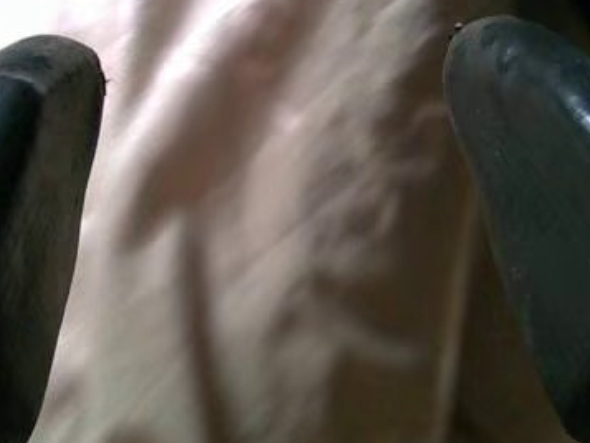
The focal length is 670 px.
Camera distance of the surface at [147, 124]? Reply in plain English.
The surface at [147, 124] sits about 195 mm away.

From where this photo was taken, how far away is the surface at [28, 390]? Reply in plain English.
About 69 mm from the camera.

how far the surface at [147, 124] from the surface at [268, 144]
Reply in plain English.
It comes to 37 mm.

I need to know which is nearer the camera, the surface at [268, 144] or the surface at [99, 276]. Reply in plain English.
The surface at [99, 276] sits closer.

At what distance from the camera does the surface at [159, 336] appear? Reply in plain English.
Roughly 161 mm.

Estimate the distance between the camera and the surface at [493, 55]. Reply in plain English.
82 mm or so.

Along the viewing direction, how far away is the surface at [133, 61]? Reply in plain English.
About 214 mm.

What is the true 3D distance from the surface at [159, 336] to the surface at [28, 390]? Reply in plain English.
Roughly 93 mm.

